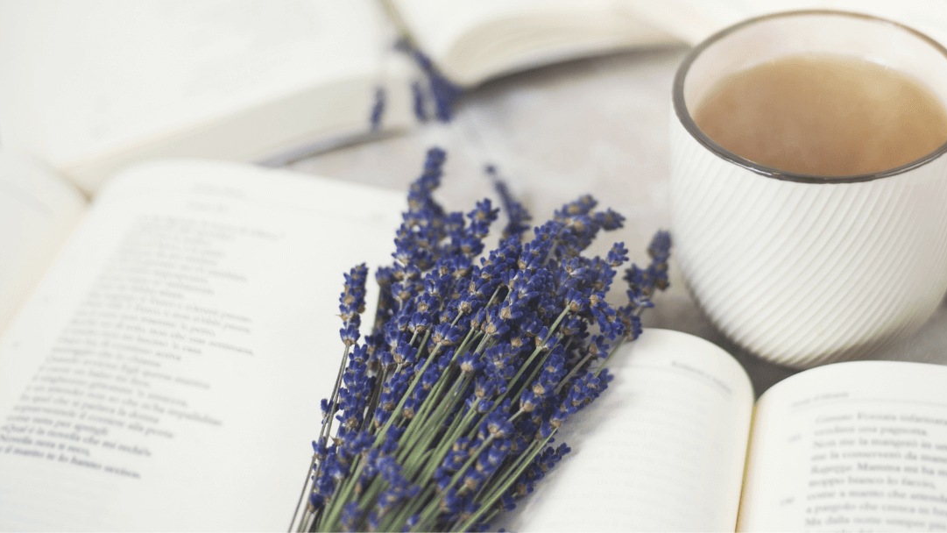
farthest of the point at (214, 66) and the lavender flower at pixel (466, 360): the point at (214, 66)
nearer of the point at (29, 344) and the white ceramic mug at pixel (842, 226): the white ceramic mug at pixel (842, 226)
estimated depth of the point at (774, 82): 11 inches
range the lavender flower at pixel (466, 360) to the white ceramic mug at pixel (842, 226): 4 inches
